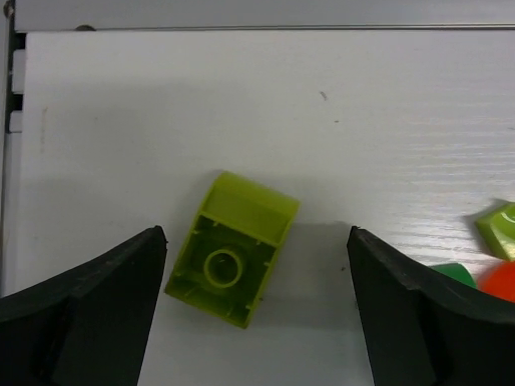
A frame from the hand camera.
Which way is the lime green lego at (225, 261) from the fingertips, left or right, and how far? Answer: 1.0 cm to the left
